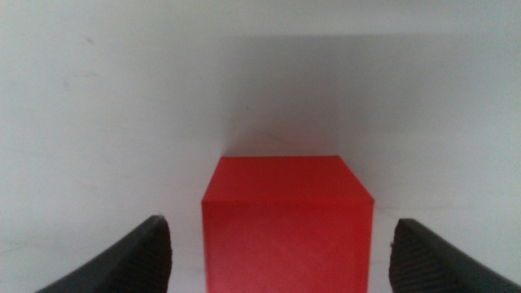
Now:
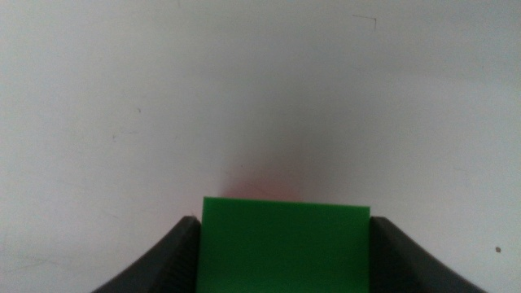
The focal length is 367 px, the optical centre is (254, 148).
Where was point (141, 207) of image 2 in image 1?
[123, 174]
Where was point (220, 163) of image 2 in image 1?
[218, 106]
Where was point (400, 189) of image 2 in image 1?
[479, 113]
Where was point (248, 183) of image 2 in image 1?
[260, 129]
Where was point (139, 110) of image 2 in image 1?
[91, 40]
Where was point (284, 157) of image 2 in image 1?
[308, 86]
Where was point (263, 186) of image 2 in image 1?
[281, 131]
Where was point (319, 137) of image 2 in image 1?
[359, 51]
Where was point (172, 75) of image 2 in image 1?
out of view
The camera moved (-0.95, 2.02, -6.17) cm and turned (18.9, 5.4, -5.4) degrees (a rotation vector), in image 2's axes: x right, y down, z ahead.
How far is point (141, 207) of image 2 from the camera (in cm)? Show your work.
Match in image 1: (123, 174)
Lens distortion: small
Without the rotation = (123, 174) rotated by (-18.9, -5.4, 5.4) degrees = (62, 291)
Disparity in y = 291 - 207 = 84 px
Pixels from centre = 291 - 148 = 143 px
Depth = (focal length * move down - pixels from centre * move ahead) / disparity = (367 * 2.02 - 143 * (-6.17)) / 84 = (741.34 - (-882.31)) / 84 = 1623.65 / 84 = 19.3 cm
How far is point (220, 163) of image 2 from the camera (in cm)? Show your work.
Match in image 1: (218, 106)
Lens distortion: small
Without the rotation = (218, 106) rotated by (-18.9, -5.4, 5.4) degrees = (180, 224)
Disparity in y = 224 - 163 = 61 px
Pixels from centre = 224 - 148 = 76 px
Depth = (focal length * move down - pixels from centre * move ahead) / disparity = (367 * 2.02 - 76 * (-6.17)) / 61 = (741.34 - (-468.92)) / 61 = 1210.26 / 61 = 19.8 cm
